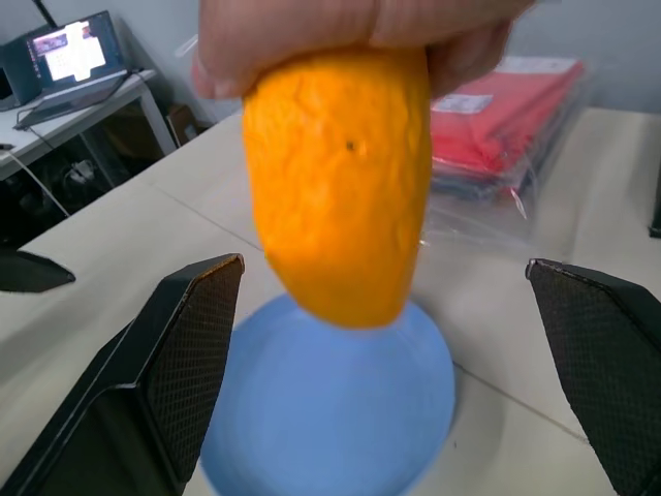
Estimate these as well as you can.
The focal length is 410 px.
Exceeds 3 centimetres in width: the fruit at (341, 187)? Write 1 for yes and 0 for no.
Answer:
1
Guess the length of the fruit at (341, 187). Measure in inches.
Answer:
approx. 2.7 inches
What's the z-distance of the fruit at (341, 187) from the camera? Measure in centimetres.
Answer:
approx. 9.3 centimetres
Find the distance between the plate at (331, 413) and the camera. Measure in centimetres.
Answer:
approx. 30.0 centimetres
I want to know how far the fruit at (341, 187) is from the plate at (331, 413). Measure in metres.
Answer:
approx. 0.248 metres
